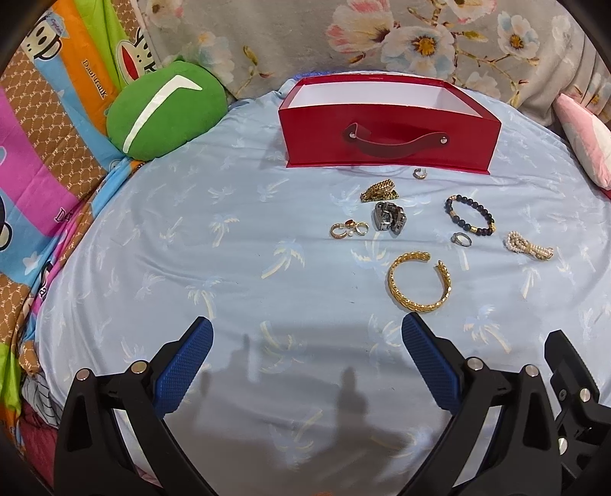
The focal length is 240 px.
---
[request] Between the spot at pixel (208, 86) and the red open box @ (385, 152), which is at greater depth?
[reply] spot at pixel (208, 86)
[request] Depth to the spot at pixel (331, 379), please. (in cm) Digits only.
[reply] 15.3
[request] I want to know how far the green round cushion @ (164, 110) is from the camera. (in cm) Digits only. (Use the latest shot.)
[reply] 45.5
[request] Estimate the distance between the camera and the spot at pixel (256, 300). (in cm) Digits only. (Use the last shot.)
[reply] 20.6
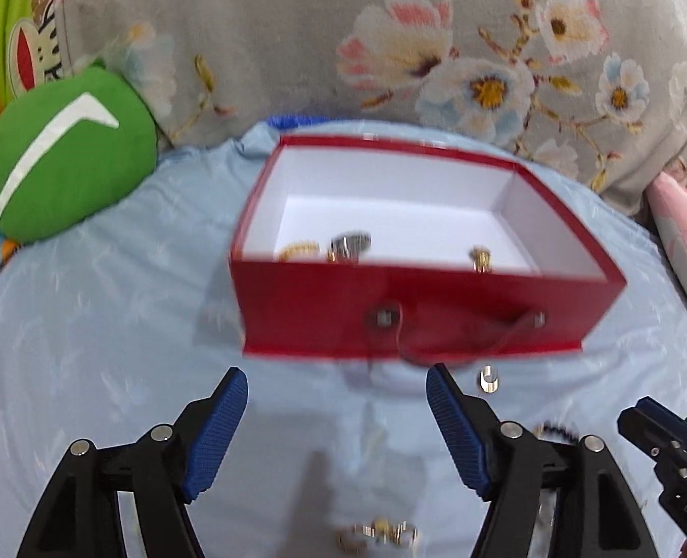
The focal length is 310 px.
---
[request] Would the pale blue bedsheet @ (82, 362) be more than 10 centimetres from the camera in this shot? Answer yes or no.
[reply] yes
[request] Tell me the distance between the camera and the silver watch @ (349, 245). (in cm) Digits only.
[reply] 31.3
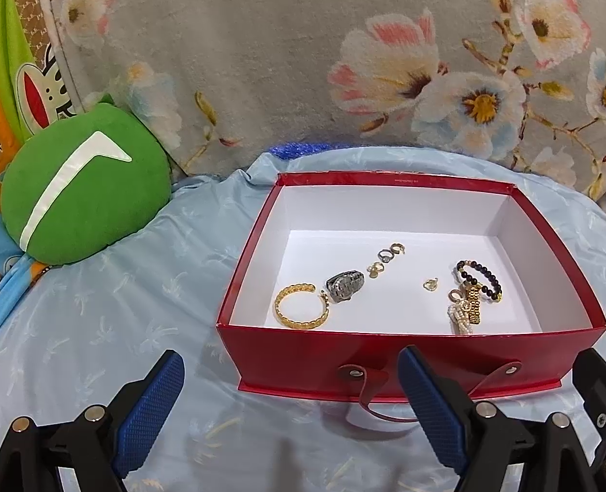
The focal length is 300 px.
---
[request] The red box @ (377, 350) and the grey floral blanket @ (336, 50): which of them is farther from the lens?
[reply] grey floral blanket
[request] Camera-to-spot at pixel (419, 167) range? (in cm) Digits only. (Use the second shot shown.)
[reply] 37.5
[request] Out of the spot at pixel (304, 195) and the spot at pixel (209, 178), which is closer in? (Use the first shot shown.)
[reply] spot at pixel (304, 195)
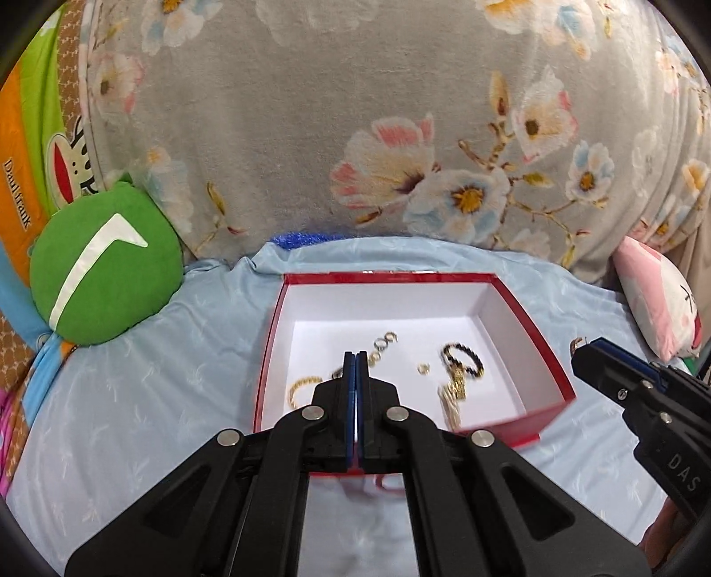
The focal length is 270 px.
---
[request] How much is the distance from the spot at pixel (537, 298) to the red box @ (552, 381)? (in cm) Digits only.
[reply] 26.2
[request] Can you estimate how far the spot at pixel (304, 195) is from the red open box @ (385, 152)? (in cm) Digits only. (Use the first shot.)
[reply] 11.6
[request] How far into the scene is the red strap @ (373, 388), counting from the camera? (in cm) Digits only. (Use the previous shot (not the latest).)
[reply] 17.8
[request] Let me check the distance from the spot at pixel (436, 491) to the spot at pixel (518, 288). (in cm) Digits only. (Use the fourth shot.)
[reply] 52.0
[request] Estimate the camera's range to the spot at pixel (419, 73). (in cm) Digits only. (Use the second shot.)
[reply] 41.2
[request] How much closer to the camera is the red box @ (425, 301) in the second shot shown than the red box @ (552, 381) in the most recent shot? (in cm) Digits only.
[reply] 6.0
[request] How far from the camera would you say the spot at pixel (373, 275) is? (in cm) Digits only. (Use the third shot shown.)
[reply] 33.9
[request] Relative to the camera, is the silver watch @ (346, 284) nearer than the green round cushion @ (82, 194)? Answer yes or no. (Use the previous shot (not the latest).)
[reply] yes
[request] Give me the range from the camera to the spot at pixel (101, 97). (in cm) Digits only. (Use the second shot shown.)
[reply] 33.2
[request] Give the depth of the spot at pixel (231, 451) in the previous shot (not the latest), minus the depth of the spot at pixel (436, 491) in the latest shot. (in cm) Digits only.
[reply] 14.5
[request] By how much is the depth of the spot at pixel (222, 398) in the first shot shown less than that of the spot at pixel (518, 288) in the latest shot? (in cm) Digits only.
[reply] 31.9
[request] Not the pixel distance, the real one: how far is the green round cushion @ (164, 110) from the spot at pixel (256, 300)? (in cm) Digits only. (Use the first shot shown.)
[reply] 57.7
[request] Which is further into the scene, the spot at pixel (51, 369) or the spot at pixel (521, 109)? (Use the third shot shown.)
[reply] spot at pixel (521, 109)
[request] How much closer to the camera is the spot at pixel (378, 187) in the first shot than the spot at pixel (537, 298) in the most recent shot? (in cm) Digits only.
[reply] 20.1
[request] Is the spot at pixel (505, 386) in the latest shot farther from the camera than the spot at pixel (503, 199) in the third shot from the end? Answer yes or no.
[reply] no
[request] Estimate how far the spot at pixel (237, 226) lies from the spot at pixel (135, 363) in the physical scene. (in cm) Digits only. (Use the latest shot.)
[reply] 31.5
